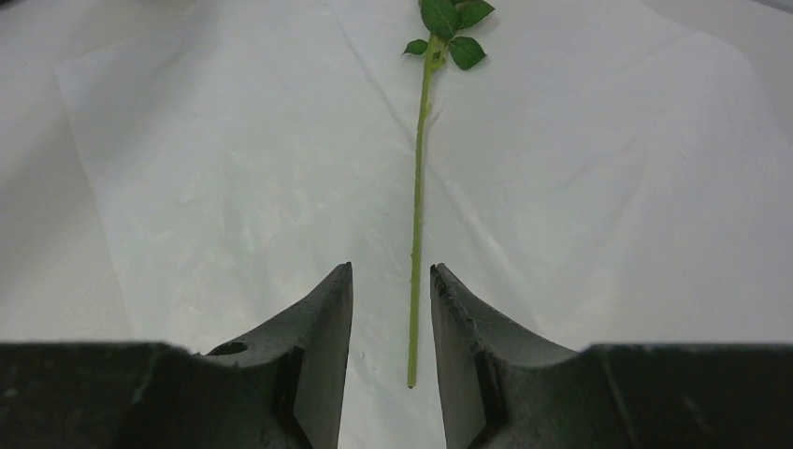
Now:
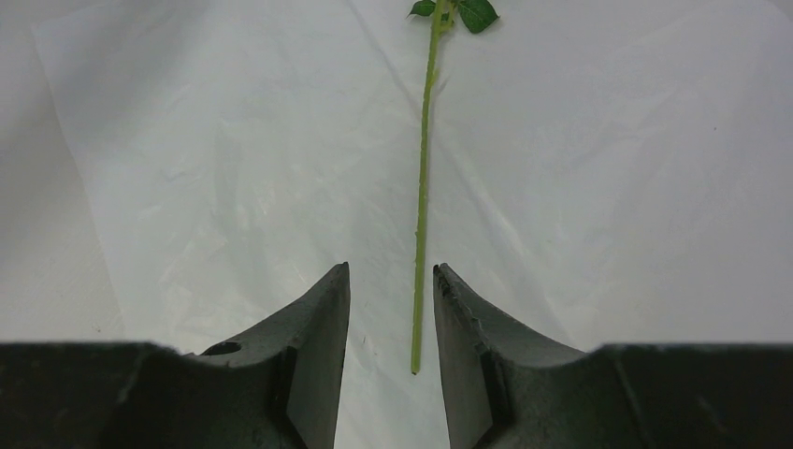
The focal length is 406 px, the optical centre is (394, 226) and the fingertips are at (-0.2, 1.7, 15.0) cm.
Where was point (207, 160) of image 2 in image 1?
[216, 188]
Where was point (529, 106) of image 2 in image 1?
[515, 136]
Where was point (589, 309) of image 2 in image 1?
[574, 324]
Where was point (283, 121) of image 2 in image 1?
[287, 151]
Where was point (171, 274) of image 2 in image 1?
[182, 295]
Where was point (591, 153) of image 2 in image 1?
[572, 180]
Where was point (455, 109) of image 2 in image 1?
[447, 139]
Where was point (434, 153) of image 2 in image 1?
[427, 180]
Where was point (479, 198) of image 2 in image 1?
[469, 222]
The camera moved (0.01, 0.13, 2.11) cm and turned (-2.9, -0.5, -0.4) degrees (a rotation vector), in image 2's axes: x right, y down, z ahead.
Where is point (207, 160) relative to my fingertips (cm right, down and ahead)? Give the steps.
In image 1: (216, 188)
Lens distortion: small, but the shift is too small to rely on once the turn is undone
Depth ≈ 30.8 cm
Right of the camera = (x − centre x) × depth / focal length = (207 − 394) × 30.8 / 406 = -14.2 cm
Down from the camera = (y − centre y) × depth / focal length = (160 − 226) × 30.8 / 406 = -5.0 cm
From the fingertips = (right, down, depth) − fingertips = (-14.2, -5.0, 30.8) − (-0.2, 1.7, 15.0) = (-14.0, -6.7, 15.8) cm
Between the fingers? no
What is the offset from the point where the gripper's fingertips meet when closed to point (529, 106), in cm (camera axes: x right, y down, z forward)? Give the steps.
In image 1: (515, 136)
Lens distortion: small
Corrected for the turn = (515, 136) rotated by (2.9, 0.5, 0.4) degrees = (521, 115)
Disparity in y = 115 − 106 = 9 px, too small to triangulate
Depth ≈ 31.0 cm
Right of the camera = (x − centre x) × depth / focal length = (529 − 394) × 31.0 / 406 = 10.3 cm
Down from the camera = (y − centre y) × depth / focal length = (106 − 226) × 31.0 / 406 = -9.2 cm
From the fingertips = (right, down, depth) − fingertips = (10.3, -9.2, 31.0) − (-0.2, 1.7, 15.0) = (10.5, -10.9, 16.0) cm
Between the fingers? no
